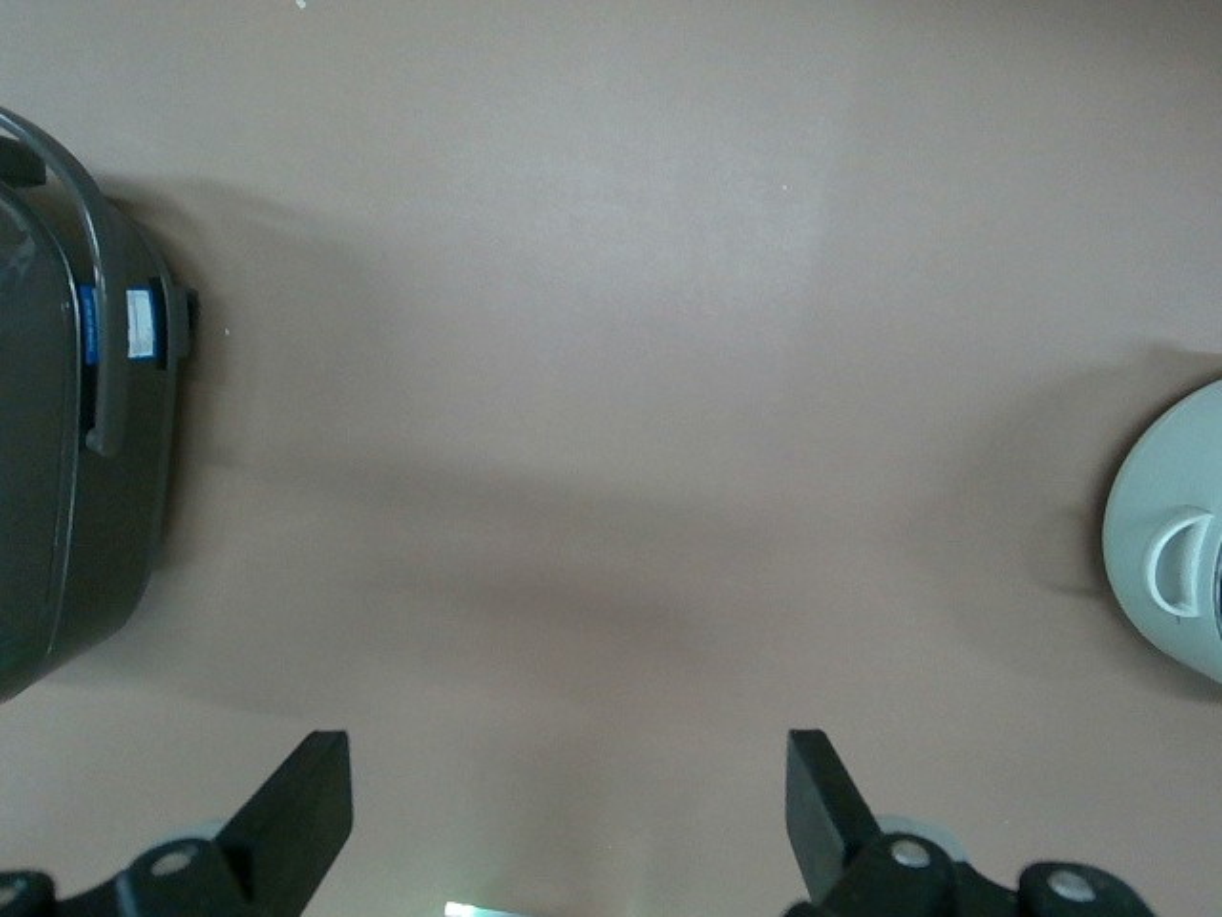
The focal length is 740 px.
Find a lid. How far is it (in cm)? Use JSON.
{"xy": [41, 363], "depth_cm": 41.7}
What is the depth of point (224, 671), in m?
0.623
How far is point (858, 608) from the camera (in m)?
0.613
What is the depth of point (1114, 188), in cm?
55.3
